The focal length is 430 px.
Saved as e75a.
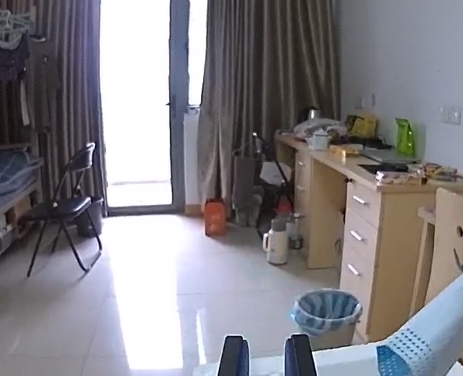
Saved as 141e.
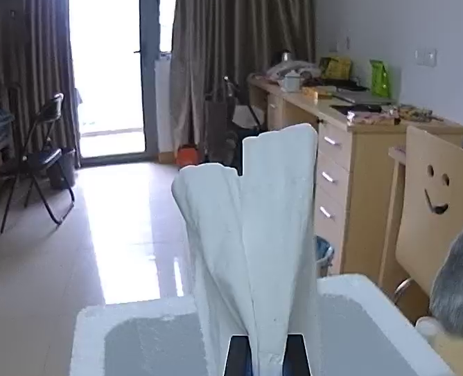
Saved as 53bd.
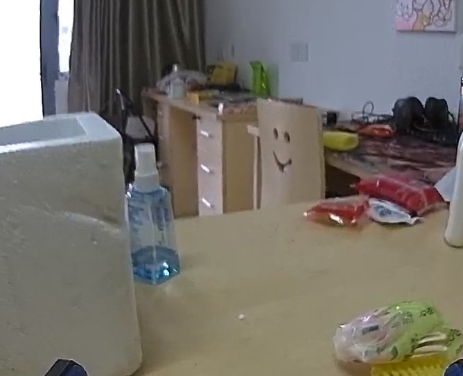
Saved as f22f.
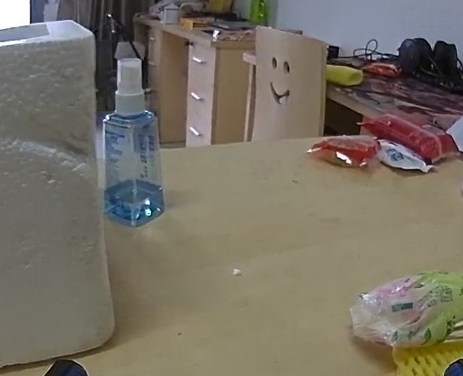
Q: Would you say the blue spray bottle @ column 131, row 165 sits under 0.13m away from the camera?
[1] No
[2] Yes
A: 1
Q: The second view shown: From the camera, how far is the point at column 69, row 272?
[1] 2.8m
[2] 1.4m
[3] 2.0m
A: 3
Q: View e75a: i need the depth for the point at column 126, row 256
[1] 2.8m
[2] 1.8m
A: 1
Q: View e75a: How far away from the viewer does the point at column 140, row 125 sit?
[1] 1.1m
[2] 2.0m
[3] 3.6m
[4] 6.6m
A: 3
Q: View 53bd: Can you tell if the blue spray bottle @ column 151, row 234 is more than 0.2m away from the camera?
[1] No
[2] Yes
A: 2
